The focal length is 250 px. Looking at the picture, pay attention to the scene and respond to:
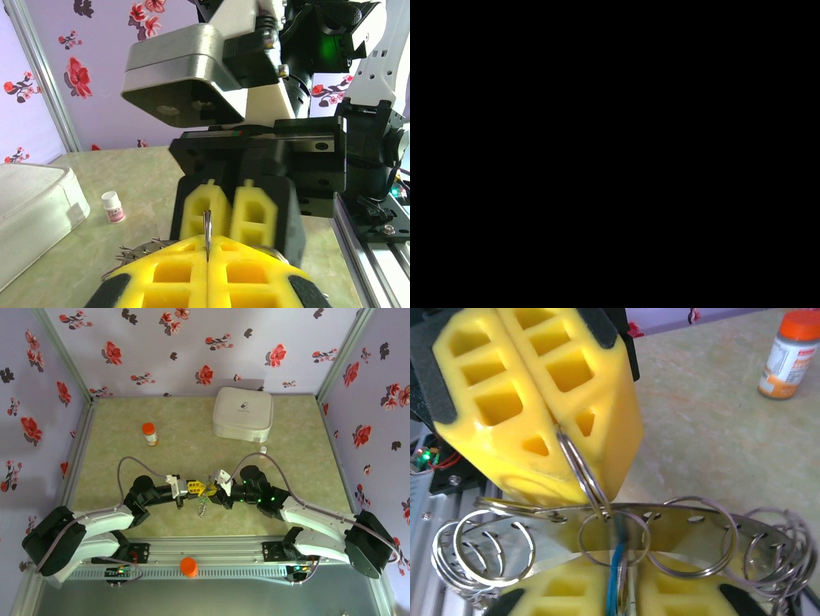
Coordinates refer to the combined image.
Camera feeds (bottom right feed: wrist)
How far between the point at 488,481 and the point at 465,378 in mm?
296

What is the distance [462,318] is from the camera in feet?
0.222

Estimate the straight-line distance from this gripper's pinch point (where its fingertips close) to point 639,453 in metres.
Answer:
0.247

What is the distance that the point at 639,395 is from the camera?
42.1 cm

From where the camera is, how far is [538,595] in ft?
0.199

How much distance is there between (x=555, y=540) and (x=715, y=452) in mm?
282

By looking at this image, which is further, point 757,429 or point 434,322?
point 757,429

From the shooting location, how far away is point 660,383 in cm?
43.8

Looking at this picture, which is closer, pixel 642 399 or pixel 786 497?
pixel 786 497

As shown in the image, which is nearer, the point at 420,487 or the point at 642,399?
the point at 420,487

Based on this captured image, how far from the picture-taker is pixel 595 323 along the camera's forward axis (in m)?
0.066

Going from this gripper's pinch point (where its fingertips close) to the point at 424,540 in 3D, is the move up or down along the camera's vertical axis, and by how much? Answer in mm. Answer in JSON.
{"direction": "down", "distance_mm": 51}

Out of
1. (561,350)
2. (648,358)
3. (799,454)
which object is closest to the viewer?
(561,350)

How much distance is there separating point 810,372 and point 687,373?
0.660 feet

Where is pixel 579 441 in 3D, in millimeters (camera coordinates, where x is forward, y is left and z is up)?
(56, 8, 5)

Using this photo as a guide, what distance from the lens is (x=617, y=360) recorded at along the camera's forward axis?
0.203 ft

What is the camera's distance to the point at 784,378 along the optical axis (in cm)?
35.0

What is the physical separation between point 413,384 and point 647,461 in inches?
10.19

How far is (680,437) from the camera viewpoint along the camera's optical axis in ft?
1.130

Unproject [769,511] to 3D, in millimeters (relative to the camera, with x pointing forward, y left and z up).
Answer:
(255, -157, -50)

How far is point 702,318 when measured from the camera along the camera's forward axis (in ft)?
2.214

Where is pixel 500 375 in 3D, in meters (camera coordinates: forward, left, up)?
(0.061, 0.029, 0.022)

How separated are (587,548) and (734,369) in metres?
0.468

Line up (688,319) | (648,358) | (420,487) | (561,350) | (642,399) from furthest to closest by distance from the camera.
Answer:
(688,319) → (648,358) → (642,399) → (420,487) → (561,350)

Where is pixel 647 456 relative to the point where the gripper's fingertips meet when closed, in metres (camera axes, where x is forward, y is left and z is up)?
(0.235, -0.039, 0.044)

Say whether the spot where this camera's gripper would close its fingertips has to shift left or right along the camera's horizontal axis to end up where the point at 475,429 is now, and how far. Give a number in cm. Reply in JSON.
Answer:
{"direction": "left", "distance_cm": 3.4}

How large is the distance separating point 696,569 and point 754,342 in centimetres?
57.8
